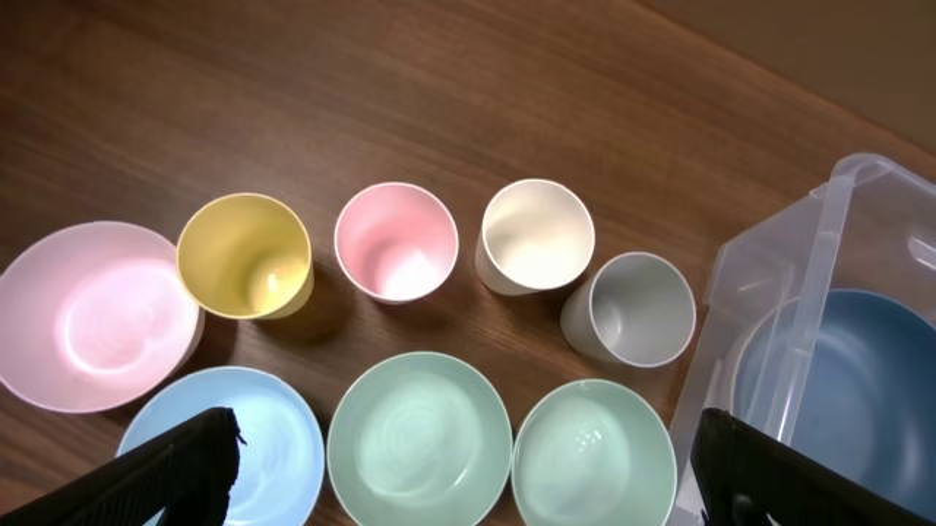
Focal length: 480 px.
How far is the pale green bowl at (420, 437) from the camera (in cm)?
31.7
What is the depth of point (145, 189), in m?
0.361
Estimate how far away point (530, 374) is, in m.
0.374
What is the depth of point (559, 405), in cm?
36.9
